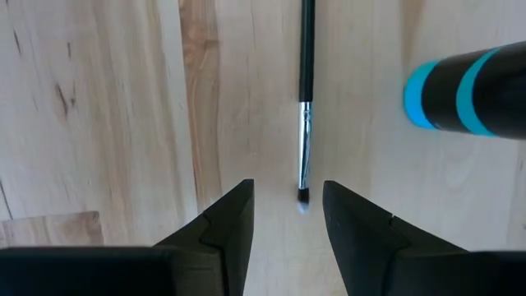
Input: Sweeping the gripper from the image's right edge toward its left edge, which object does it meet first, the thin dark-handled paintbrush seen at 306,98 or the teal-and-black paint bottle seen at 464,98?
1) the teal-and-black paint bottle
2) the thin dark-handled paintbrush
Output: 1)
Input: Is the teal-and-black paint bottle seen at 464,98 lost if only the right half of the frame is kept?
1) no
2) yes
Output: 1)
